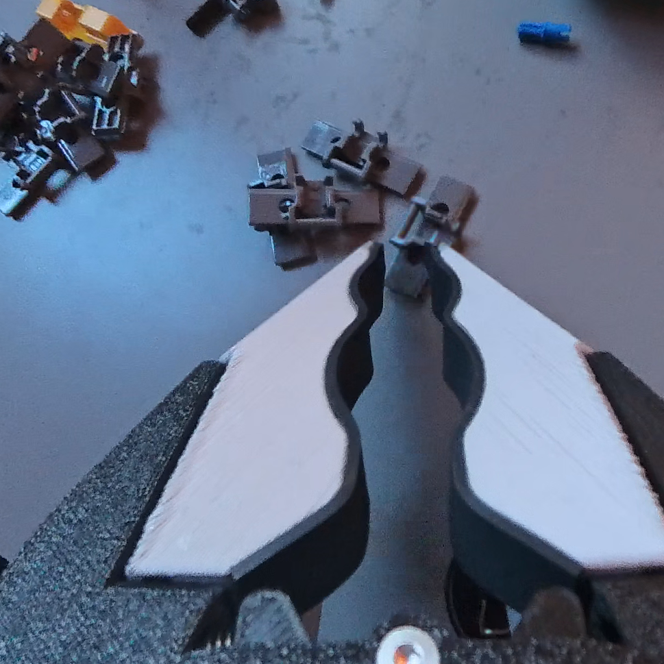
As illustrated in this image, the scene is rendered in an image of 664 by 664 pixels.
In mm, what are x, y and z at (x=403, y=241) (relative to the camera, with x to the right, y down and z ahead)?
(22, -26, 157)

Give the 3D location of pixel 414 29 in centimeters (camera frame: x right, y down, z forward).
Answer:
(2.9, -10.0, 17.5)

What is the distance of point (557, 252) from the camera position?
148mm

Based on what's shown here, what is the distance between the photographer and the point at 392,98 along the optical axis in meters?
0.172

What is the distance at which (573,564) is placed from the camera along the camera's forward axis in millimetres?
62

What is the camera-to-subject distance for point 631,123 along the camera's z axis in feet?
0.489

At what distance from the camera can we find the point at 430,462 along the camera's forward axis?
0.148m

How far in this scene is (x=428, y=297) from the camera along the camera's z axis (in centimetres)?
15.7

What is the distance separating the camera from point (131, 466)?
0.266ft

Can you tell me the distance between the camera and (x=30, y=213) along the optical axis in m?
0.201

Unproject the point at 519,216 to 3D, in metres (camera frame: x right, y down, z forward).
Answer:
(0.056, -0.034, 0.154)

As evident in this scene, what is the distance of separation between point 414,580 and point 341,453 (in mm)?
83

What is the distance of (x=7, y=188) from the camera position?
0.666 feet
